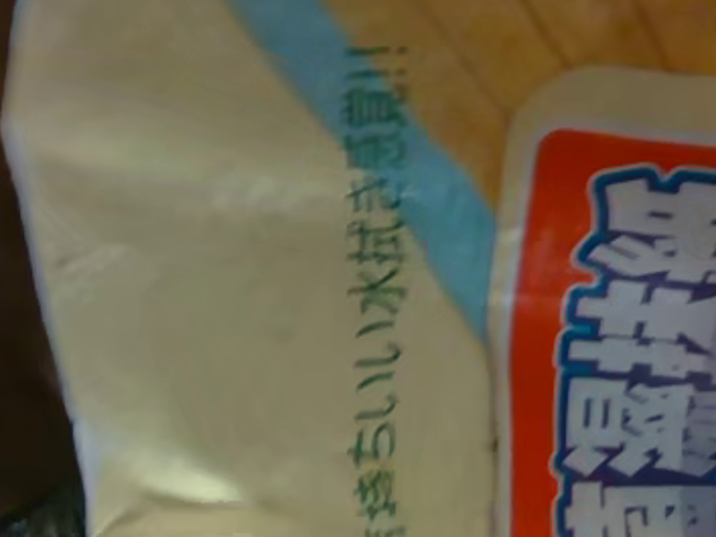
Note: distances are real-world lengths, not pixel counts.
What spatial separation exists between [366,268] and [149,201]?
32mm

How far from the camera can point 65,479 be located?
99mm

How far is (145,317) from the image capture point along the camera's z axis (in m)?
0.098

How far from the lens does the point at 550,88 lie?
4.14 inches

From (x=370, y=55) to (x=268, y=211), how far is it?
0.028 meters

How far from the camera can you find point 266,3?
9.6cm

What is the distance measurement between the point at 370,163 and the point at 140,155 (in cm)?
3.2

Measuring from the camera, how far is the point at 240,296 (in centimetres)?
9.9

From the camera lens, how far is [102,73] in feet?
0.302

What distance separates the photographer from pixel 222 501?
0.098 m

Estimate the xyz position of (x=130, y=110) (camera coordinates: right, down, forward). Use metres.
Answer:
(-0.031, -0.022, 0.093)

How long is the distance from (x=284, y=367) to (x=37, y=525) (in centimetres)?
3.7

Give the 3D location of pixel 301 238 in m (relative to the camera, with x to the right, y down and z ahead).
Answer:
(-0.008, -0.005, 0.100)

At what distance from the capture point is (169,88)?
9.4 cm

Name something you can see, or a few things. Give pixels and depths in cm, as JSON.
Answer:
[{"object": "cream bag", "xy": [287, 323], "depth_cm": 10.0}]

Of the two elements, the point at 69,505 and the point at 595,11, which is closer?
the point at 69,505
